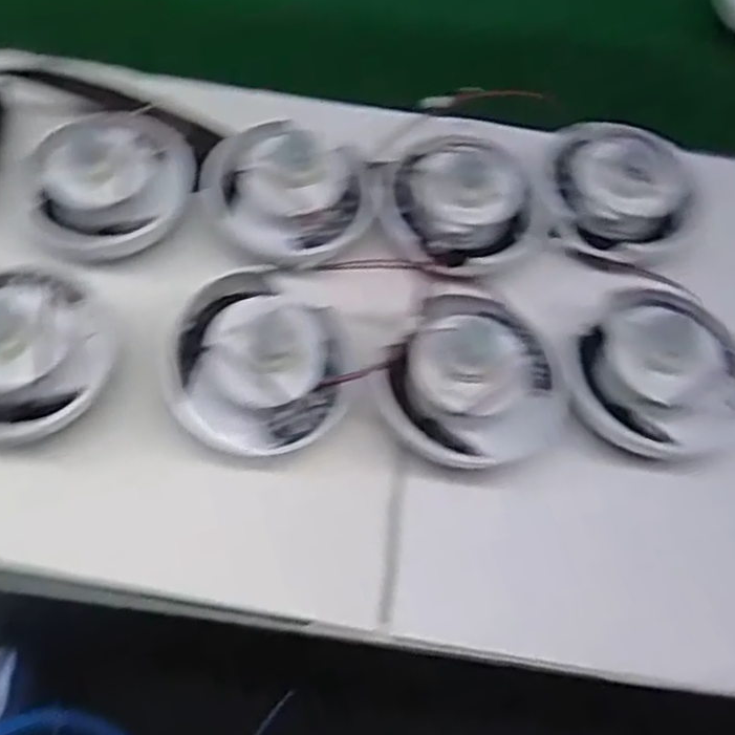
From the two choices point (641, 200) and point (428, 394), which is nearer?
point (428, 394)

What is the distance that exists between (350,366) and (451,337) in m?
0.069

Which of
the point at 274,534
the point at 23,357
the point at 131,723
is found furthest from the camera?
the point at 131,723

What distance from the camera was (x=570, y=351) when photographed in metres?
0.512

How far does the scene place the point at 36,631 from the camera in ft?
1.891

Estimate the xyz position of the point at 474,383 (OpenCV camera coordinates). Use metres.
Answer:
(0.057, 0.007, 0.467)

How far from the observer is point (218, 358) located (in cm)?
46.1

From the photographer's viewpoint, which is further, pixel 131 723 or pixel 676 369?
pixel 131 723

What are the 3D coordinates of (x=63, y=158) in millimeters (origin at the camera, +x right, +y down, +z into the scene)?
(-195, -134, 512)

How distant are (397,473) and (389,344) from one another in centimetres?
7.6

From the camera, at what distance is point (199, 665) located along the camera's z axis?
0.571 m

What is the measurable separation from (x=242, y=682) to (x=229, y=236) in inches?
11.73

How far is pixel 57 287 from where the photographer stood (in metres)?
0.490

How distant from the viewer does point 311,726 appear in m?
0.576

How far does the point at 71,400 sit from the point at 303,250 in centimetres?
17.1

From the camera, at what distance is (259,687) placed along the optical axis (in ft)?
1.888

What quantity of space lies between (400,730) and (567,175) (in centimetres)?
38.6

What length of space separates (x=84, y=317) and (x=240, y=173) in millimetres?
137

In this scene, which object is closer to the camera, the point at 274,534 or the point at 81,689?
the point at 274,534

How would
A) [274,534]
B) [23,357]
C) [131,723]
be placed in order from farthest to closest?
[131,723], [274,534], [23,357]

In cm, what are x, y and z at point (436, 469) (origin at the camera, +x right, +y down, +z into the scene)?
(3.9, 5.8, 50.2)

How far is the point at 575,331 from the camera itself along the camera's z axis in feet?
1.730

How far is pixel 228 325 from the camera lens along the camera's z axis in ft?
1.548
